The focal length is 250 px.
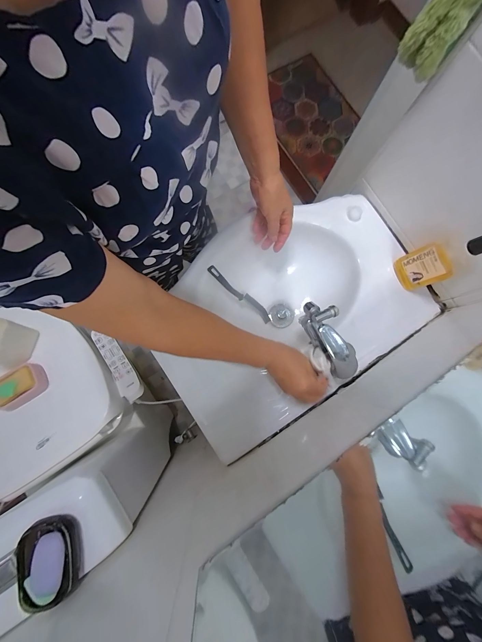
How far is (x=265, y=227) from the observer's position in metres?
0.52

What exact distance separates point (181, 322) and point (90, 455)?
514mm

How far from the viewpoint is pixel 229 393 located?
1.803 feet

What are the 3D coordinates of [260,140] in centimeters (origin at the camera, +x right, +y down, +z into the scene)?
(3.0, -27.1, 38.0)

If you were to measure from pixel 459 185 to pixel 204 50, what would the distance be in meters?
0.46

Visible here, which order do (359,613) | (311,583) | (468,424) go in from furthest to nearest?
(468,424) → (311,583) → (359,613)

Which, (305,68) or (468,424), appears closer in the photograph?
(468,424)

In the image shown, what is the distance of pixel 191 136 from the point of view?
269 mm

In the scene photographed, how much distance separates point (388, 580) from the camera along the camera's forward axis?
1.128 feet

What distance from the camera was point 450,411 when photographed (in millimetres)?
572

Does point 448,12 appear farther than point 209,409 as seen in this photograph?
No

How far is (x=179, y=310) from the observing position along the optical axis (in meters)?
0.33

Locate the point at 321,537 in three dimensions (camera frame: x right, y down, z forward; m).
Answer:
(0.159, 0.427, 0.501)

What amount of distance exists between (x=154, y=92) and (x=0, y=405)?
0.81m

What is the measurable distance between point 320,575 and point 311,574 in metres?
0.02

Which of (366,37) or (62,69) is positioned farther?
(366,37)

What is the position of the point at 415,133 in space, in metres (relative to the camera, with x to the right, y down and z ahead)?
(0.306, -0.328, 0.444)

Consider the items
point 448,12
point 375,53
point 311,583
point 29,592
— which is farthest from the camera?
point 375,53

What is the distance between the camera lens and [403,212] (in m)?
0.54

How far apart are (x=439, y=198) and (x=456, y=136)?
0.322 ft

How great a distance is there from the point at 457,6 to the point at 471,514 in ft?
2.54

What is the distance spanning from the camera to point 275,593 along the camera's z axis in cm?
52.0

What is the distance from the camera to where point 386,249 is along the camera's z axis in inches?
22.88
